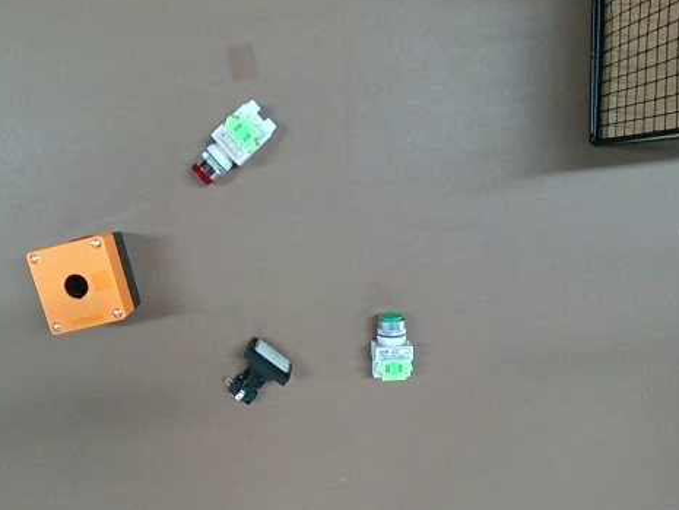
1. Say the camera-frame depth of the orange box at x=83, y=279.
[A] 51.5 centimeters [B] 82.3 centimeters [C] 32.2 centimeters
A
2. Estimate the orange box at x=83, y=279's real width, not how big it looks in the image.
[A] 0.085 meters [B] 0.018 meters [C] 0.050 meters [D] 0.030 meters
A
